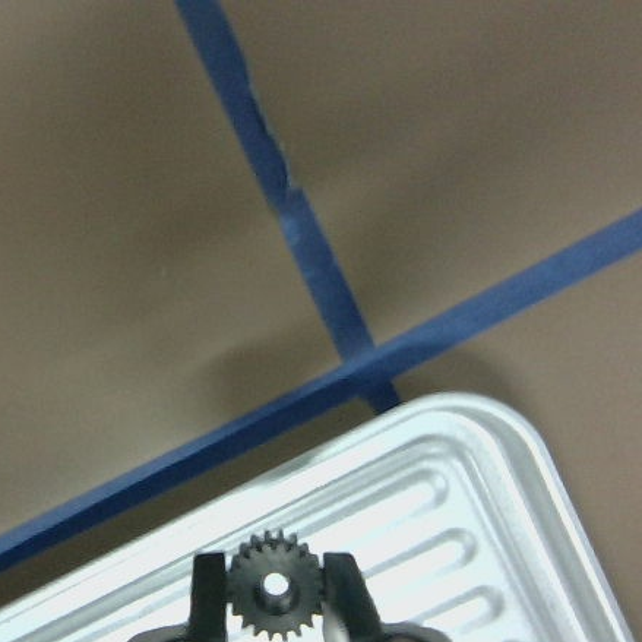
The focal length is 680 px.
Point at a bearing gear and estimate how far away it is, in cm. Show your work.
Position in the image: (274, 578)
Endpoints: (275, 533), (275, 633)
Span in the image = 633 - 533 = 100 px
Actual span ~ 2.1 cm
Distance = focal length * actual span / span in the image = 680 * 2.1 / 100 = 14.3 cm
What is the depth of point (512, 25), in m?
0.174
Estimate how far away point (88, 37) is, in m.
0.177
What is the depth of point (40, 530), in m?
0.198
